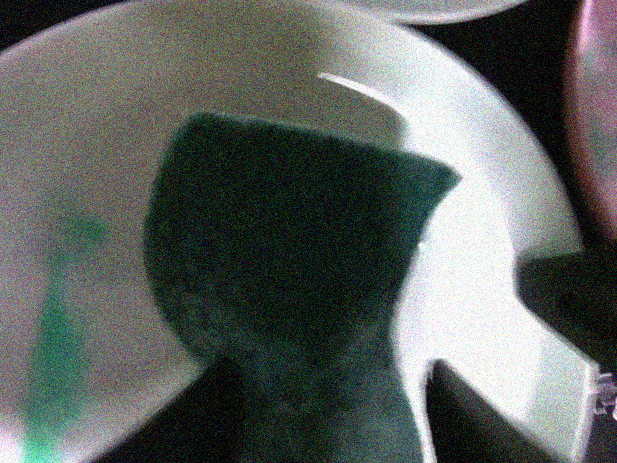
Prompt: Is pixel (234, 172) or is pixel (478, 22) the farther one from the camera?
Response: Pixel (478, 22) is further.

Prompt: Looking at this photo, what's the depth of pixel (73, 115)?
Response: I'd estimate 10.0 cm.

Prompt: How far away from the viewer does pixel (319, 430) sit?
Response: 8.9 cm or so.

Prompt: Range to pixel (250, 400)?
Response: Close to 9.0 cm.

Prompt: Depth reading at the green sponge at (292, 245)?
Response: Roughly 8.6 cm from the viewpoint.

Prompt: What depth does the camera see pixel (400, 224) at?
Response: Maybe 8.9 cm.

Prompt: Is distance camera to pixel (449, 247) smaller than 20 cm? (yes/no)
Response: yes

